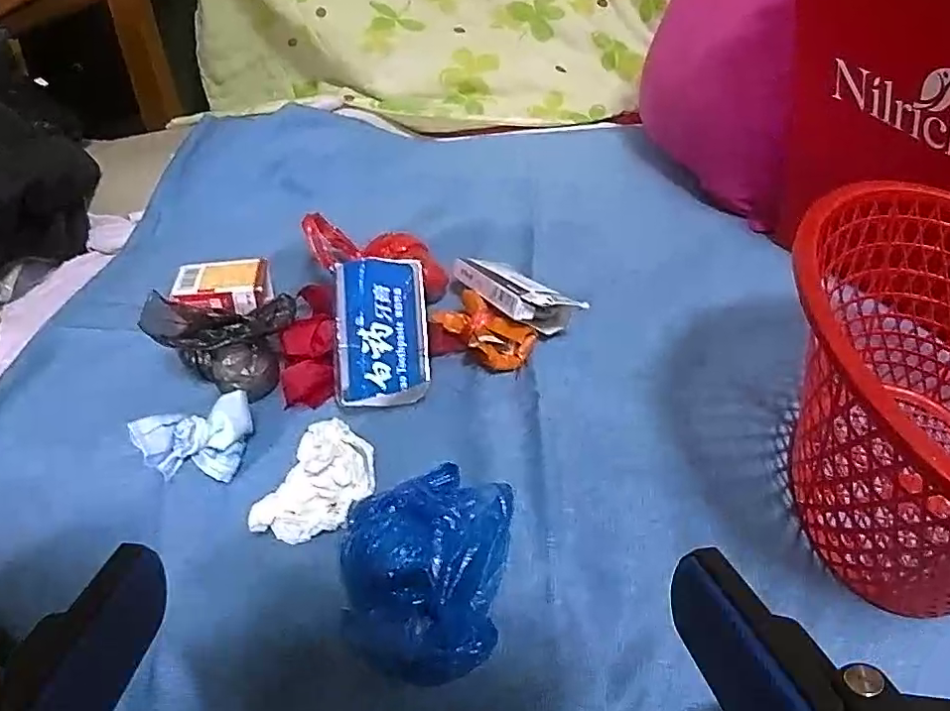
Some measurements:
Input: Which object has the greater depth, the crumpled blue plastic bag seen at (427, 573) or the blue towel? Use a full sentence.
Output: Comparing the crumpled blue plastic bag seen at (427, 573) with the blue towel, the object at greater depth is the blue towel.
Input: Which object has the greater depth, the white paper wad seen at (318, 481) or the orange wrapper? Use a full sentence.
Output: Comparing the white paper wad seen at (318, 481) with the orange wrapper, the object at greater depth is the orange wrapper.
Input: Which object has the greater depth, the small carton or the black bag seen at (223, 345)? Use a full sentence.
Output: Comparing the small carton with the black bag seen at (223, 345), the object at greater depth is the small carton.
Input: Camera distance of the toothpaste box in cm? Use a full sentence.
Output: The camera's distance to the toothpaste box comes out to 36.8 centimeters.
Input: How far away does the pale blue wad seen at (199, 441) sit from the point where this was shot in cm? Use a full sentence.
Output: The scene depth at the pale blue wad seen at (199, 441) is 37.0 centimeters.
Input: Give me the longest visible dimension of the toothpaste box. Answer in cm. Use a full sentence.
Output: At full length, the toothpaste box measures close to 9.2 centimeters.
